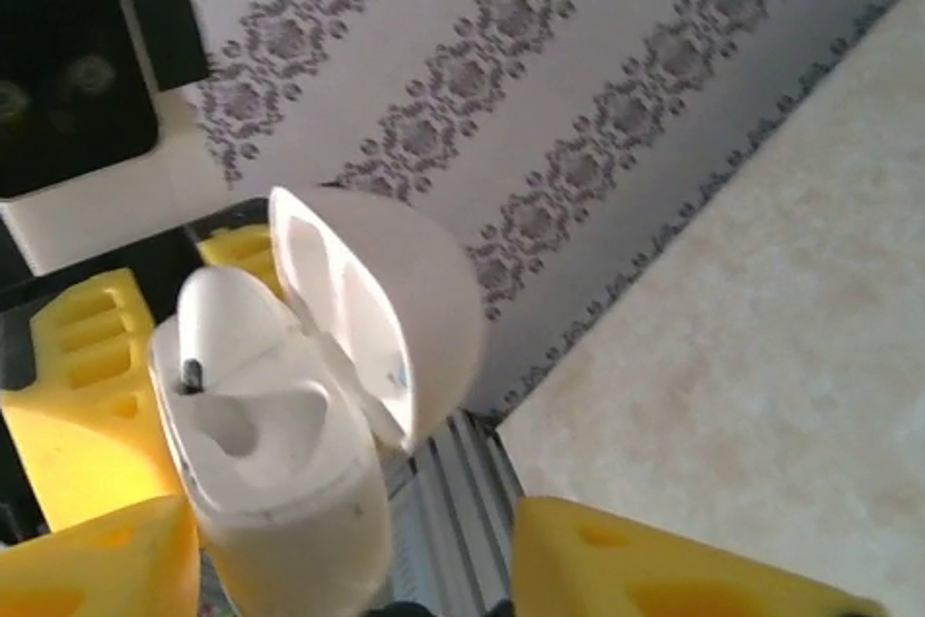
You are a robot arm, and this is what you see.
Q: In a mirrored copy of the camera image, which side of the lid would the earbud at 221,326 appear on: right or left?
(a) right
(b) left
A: a
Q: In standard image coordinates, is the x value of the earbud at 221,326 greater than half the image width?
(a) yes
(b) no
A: b
